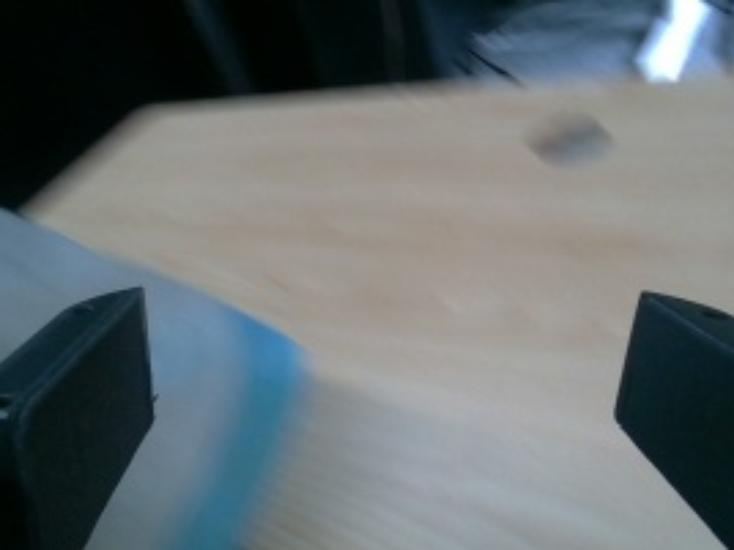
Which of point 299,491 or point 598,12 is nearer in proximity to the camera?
point 299,491

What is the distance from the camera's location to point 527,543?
0.775 ft

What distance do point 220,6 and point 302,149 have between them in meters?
1.108

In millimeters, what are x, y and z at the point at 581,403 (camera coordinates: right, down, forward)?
(96, 58, 273)

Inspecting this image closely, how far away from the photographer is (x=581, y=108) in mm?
448

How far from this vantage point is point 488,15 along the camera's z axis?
1.911m

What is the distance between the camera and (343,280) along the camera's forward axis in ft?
1.287

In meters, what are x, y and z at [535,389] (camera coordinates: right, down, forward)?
(0.079, 0.055, 0.286)

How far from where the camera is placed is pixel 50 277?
20.0 cm

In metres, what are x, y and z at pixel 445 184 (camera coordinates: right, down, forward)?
(0.055, -0.064, 0.432)

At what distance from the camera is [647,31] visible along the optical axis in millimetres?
1668

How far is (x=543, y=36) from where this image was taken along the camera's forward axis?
1.844 meters

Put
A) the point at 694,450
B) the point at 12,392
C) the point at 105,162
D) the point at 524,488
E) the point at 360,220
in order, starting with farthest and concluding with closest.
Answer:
the point at 105,162
the point at 360,220
the point at 524,488
the point at 694,450
the point at 12,392

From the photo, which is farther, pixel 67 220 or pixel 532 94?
pixel 67 220

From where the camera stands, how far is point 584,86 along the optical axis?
1.536 feet

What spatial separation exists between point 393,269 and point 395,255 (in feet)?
0.041

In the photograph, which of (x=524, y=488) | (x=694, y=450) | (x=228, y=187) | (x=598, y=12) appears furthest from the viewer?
(x=598, y=12)

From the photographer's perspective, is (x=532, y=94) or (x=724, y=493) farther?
(x=532, y=94)

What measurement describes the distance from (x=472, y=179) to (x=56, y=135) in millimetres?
1036

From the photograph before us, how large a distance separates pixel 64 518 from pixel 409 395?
249 millimetres

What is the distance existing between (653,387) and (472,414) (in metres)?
0.198

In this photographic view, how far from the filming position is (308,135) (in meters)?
0.566

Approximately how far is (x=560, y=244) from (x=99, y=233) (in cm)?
43.1
